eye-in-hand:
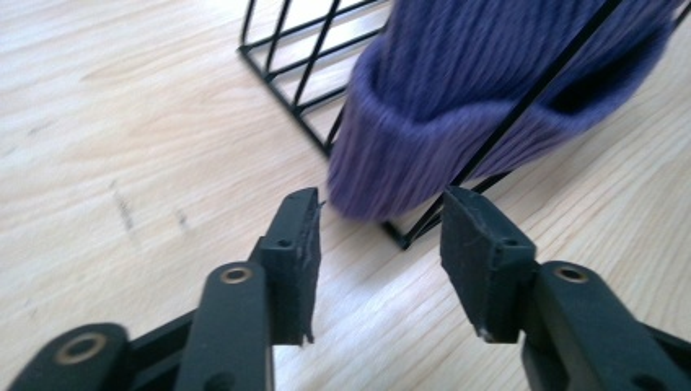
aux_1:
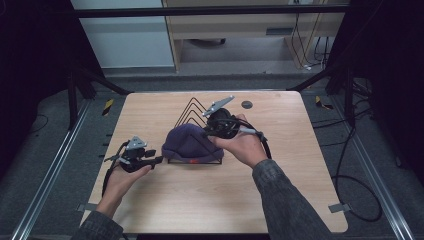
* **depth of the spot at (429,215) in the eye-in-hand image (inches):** 5.9
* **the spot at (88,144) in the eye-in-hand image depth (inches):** 7.2
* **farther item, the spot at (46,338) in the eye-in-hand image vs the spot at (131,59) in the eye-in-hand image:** spot at (131,59) in the eye-in-hand image
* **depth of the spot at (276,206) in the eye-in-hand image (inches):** 6.7
